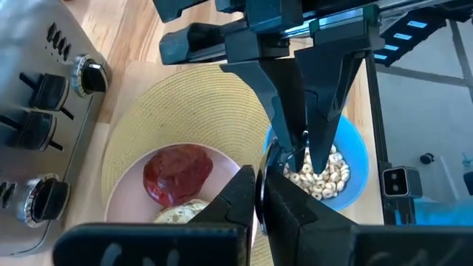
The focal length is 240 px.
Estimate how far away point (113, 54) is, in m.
0.403
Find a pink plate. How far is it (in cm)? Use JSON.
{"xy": [131, 207], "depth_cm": 31.8}
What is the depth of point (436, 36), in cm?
189.7
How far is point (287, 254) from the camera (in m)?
0.068
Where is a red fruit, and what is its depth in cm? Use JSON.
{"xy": [178, 168], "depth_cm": 28.3}
